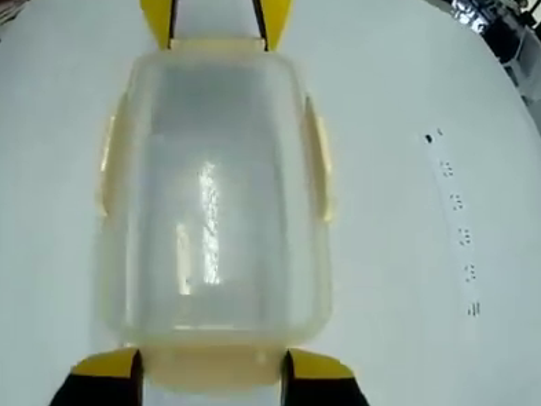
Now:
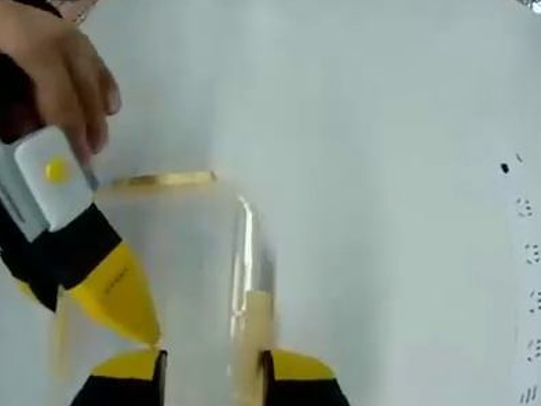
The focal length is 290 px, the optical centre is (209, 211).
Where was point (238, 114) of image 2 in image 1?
hidden
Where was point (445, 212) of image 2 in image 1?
[381, 163]
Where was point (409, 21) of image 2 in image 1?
[348, 19]
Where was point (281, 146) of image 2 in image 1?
hidden
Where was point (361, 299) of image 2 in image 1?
[327, 225]
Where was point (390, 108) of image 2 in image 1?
[333, 83]
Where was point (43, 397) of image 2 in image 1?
[19, 373]
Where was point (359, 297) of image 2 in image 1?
[325, 224]
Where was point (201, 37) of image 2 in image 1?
hidden
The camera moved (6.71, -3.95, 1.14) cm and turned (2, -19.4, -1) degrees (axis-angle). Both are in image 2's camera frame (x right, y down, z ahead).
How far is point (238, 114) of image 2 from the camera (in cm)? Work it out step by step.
In image 1: hidden, so can't triangulate
Depth by eye ≈ 25.6 cm
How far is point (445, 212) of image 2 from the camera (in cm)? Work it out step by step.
In image 1: (381, 163)
Lens distortion: too large to triangulate
Depth by eye ≈ 17.5 cm
